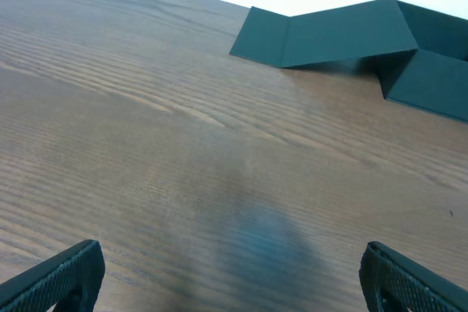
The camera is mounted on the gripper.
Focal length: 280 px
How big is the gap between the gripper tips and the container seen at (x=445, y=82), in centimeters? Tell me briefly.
The gap between the jaw tips and the container seen at (x=445, y=82) is about 42.8 cm.
